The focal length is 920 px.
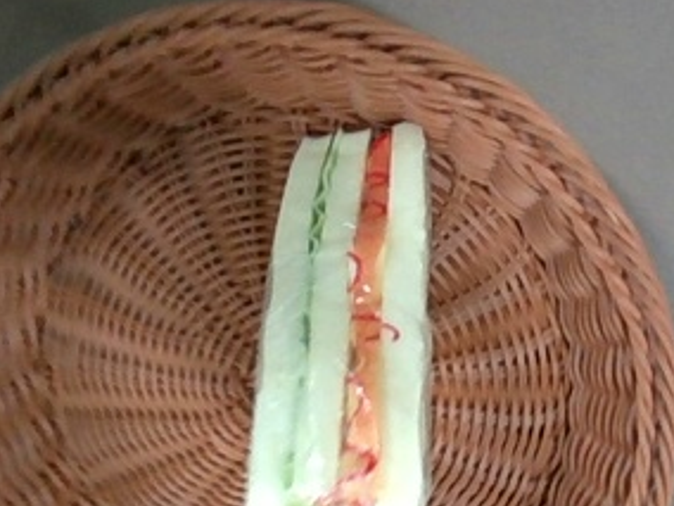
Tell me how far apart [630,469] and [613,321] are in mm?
54

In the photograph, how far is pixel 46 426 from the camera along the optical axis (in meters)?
0.399

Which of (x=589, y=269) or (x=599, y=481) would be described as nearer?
(x=589, y=269)

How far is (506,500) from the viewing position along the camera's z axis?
14.36 inches

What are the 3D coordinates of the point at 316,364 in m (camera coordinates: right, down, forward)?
(-0.005, 0.033, 0.273)

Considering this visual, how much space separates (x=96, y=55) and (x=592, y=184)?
170mm

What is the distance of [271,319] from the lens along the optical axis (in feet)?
0.952

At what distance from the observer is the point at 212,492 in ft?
1.278

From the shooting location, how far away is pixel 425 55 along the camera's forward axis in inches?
11.70

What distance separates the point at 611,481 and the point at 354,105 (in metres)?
0.166

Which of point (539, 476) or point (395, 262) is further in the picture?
point (539, 476)

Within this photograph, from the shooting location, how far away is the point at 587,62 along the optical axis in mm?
340

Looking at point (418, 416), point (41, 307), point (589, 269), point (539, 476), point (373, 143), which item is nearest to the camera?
point (418, 416)

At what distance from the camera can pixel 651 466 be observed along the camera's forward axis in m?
0.308

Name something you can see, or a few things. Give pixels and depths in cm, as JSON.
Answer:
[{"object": "basket", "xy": [48, 340], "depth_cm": 39.2}, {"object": "sandwich", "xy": [338, 345], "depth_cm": 27.6}]

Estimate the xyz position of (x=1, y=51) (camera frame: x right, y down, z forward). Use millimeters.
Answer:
(-130, -79, 386)

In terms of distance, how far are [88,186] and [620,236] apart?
0.671ft

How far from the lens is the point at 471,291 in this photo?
348 millimetres
